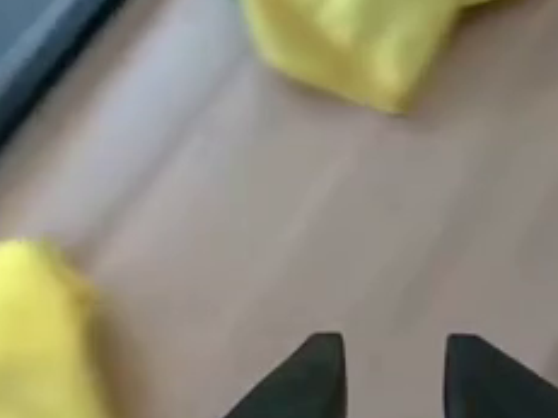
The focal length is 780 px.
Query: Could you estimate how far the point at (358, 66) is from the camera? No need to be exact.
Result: 40 cm
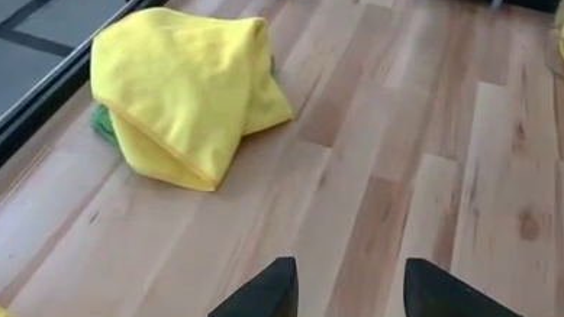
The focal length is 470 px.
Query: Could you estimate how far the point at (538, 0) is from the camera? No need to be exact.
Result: 67 cm
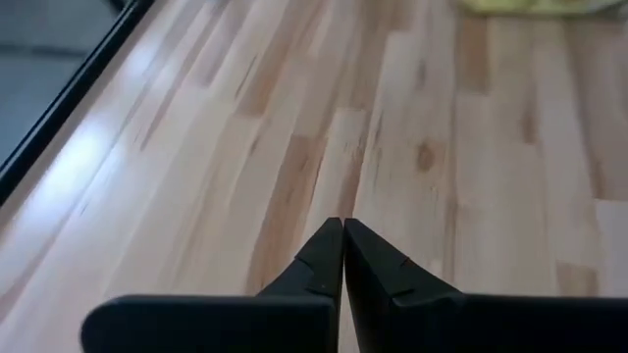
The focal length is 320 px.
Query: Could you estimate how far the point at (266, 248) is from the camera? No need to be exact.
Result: 31 cm
